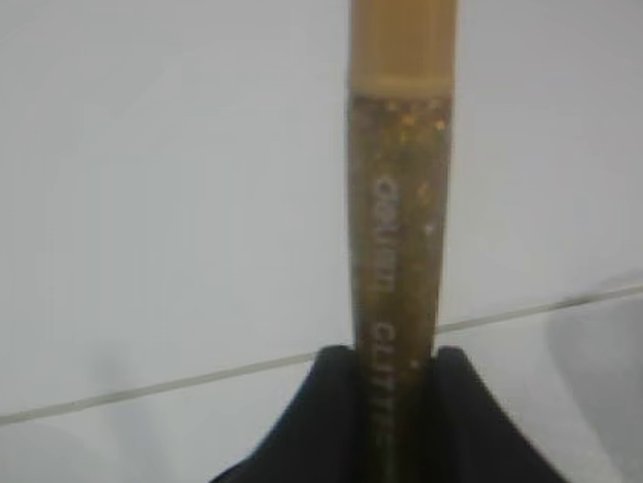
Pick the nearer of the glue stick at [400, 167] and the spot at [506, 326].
glue stick at [400, 167]
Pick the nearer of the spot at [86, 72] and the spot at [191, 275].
spot at [191, 275]
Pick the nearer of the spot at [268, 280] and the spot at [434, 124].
spot at [434, 124]
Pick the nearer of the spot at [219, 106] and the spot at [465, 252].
spot at [465, 252]
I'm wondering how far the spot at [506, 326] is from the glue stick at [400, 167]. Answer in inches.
11.1
